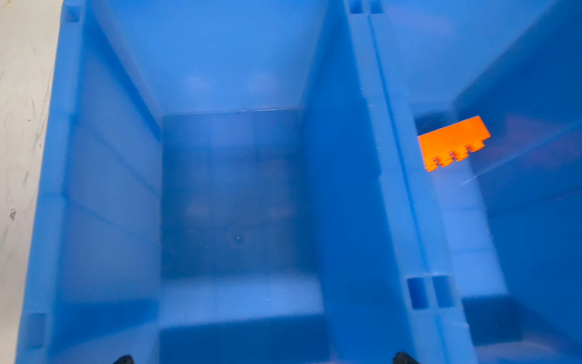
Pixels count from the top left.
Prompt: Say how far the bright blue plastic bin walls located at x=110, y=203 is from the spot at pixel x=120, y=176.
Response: Roughly 0.8 in.

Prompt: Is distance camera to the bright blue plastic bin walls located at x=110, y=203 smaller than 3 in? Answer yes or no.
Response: No

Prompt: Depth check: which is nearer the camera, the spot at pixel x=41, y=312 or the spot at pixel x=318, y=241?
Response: The spot at pixel x=41, y=312 is in front.

